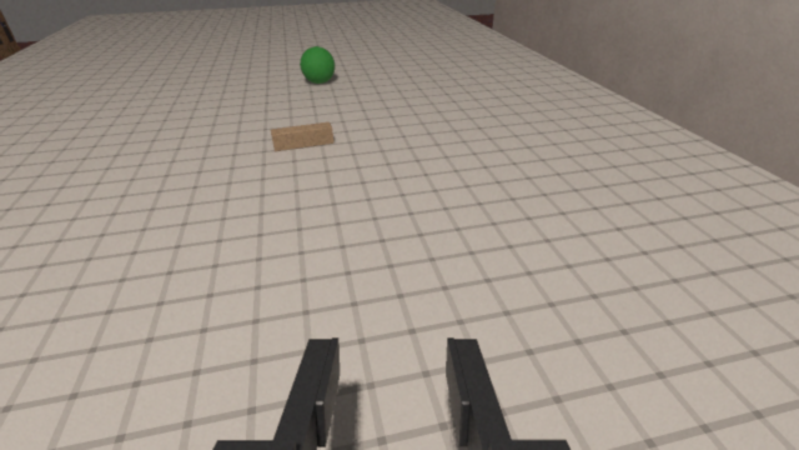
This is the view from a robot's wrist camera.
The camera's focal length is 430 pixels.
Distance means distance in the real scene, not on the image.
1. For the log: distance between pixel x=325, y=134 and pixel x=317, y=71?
16.4 centimeters
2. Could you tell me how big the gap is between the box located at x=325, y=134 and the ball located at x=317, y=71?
15.0 centimeters
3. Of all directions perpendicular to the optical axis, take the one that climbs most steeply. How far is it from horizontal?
55 deg
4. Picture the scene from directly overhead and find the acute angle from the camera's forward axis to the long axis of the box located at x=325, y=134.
73 deg
